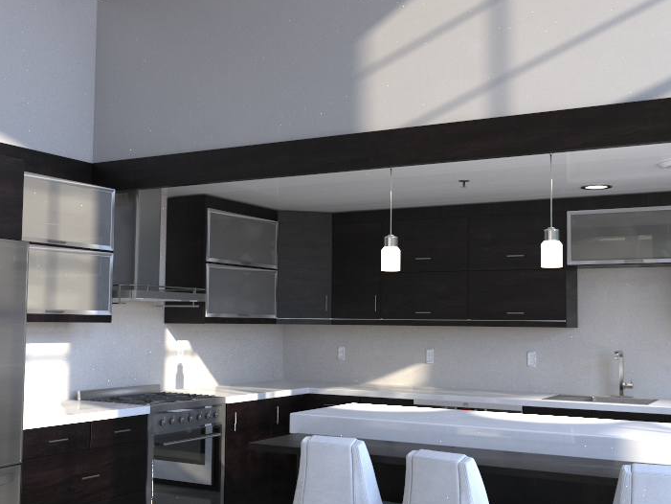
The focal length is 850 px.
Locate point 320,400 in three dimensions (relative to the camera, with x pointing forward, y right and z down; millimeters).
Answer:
(6451, -117, 1135)

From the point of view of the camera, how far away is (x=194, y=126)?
16.8 feet

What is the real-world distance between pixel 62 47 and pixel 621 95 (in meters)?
3.39

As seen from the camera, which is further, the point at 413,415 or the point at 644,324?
the point at 644,324

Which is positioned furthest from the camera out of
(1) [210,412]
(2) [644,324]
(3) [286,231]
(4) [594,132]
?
(3) [286,231]

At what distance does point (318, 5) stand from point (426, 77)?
82 centimetres

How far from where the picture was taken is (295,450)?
11.4 ft

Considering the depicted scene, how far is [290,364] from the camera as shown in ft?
24.2

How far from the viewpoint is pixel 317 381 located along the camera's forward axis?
7145 mm

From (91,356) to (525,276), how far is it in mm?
3042

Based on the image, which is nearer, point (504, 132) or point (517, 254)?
point (504, 132)

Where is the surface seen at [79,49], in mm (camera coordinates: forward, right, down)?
(5463, -1637, -1296)

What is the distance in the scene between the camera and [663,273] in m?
5.94

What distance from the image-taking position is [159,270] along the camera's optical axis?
5.63m

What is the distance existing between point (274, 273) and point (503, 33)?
3.09 meters

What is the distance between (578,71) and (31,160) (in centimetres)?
315

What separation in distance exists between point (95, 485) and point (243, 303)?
2.07m

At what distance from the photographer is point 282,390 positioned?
20.3ft

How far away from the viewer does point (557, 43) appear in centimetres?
407

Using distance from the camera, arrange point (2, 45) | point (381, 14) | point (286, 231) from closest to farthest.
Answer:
point (381, 14) → point (2, 45) → point (286, 231)

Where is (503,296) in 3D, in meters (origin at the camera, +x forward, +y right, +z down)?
(6.15, 1.22, 0.32)

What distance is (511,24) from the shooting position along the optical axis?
4.19 m

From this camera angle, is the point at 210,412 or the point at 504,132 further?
the point at 210,412
